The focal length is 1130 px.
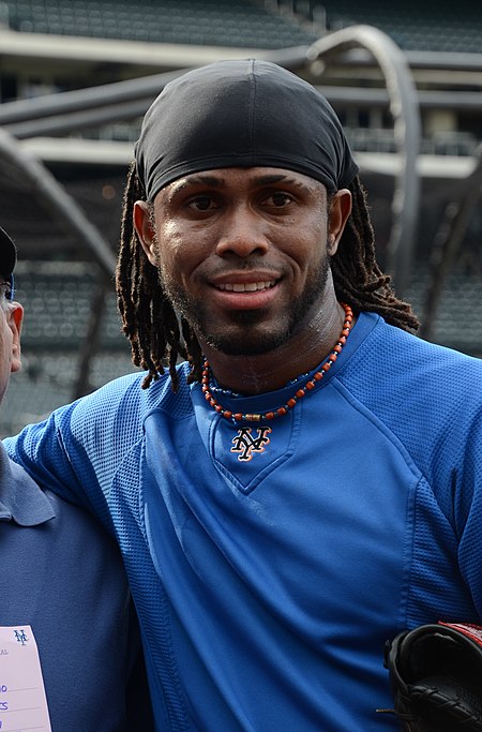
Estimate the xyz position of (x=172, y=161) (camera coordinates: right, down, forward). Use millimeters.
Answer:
(-120, -360, 1987)

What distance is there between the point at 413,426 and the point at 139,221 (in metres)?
0.70

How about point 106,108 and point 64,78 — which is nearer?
point 106,108

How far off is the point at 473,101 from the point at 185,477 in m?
8.94

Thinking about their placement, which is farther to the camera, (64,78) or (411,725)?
(64,78)

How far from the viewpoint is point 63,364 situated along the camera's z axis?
15.5 meters

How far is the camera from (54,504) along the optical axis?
2.33 meters

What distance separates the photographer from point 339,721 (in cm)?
187

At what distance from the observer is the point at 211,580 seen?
2.00 meters

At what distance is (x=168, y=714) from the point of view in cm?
205

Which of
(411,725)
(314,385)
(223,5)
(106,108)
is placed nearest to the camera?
(411,725)

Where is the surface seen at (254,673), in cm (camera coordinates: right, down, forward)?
(2, 53, 193)

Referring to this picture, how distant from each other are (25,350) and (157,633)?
40.9 ft

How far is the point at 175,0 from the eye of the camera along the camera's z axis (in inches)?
1066

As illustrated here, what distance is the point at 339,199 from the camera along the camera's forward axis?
2125 mm

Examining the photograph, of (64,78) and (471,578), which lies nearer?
(471,578)

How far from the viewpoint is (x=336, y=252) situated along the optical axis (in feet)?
7.61

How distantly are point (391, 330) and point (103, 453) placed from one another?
2.11 feet

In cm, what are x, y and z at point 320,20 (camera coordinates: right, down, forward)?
(192, -831, 2720)

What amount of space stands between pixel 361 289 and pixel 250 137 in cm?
46

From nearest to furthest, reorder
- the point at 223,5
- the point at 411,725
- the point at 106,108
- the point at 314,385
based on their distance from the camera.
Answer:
the point at 411,725, the point at 314,385, the point at 106,108, the point at 223,5

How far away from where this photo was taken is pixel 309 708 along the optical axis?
6.18ft

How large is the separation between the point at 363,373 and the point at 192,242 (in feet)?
1.28
